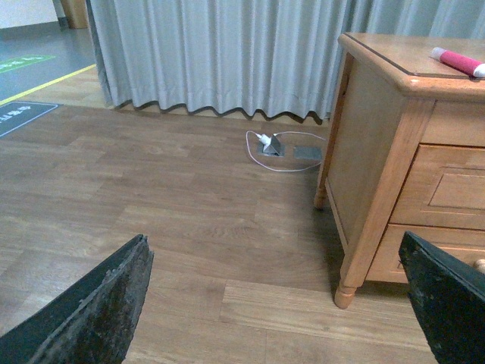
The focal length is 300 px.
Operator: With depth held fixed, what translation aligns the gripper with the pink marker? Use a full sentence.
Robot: The sideways and vertical offset from the gripper's axis to the pink marker is 27.8 cm to the right and 0.9 cm up.
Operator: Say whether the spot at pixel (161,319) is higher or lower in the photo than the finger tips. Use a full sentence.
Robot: In the photo, the spot at pixel (161,319) appears lower than the finger tips.
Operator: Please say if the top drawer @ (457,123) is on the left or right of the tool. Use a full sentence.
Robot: To grasp the top drawer @ (457,123), the jaws have to slide right.
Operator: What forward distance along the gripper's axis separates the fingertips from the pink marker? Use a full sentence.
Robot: Depth-wise, along the approach, the pink marker lies in front of the fingers by 32.1 cm.
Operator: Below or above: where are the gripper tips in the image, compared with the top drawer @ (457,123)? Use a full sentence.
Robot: The gripper tips appear below the top drawer @ (457,123) in the image.
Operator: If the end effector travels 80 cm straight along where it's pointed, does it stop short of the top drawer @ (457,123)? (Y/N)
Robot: N
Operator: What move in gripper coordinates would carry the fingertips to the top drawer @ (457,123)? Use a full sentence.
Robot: Go 28.3 cm to the right, 6.3 cm down and 31.6 cm forward.
